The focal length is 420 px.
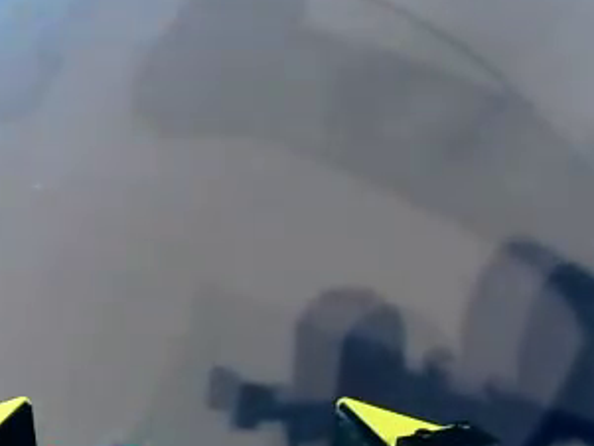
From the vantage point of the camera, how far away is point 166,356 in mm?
283

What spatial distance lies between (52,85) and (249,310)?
1.093ft

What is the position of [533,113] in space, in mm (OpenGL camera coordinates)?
(195, 86, -288)

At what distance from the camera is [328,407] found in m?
0.26

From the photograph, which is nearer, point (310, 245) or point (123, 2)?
point (310, 245)

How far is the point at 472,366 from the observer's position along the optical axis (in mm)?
249

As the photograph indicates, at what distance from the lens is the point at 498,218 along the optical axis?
0.894ft

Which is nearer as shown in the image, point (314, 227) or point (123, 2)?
point (314, 227)

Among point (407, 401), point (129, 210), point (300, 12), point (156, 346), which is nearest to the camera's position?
point (407, 401)

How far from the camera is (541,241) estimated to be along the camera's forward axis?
10.34 inches

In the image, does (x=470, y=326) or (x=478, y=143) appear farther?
(x=478, y=143)

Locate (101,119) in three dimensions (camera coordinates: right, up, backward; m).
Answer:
(-0.180, 0.102, -0.356)

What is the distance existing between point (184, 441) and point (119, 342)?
0.09m

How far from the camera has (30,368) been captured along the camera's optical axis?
11.70 inches

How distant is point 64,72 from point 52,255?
21.4cm

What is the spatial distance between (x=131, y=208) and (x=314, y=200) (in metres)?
0.15

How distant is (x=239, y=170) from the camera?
12.36 inches

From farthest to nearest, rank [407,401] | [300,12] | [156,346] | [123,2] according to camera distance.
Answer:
1. [123,2]
2. [300,12]
3. [156,346]
4. [407,401]

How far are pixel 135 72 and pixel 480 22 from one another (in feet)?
1.07

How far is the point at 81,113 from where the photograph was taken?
1.191 ft

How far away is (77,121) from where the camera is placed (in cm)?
36.1

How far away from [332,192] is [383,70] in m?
0.11

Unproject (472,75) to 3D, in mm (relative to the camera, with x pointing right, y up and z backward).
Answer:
(149, 117, -305)
